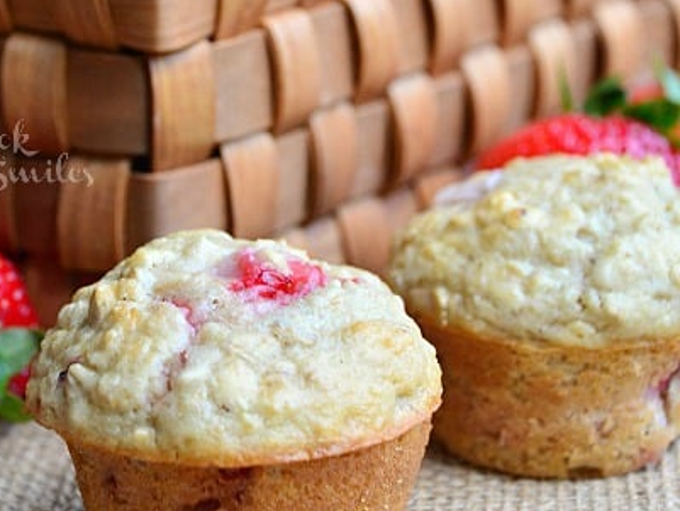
range to the mini muffin at pixel (238,418) ... 0.32 m
the spot at pixel (343,350) to the spot at pixel (211,420) straight line ... 0.02 m
far object the spot at pixel (211,420) vs the spot at pixel (645,177) ... the spot at pixel (645,177)
d(the mini muffin at pixel (238,418), the spot at pixel (645,177)) ... 0.08 m
depth at the spot at pixel (646,331) ... 0.35 m
the spot at pixel (343,350) z-depth ... 0.33 m
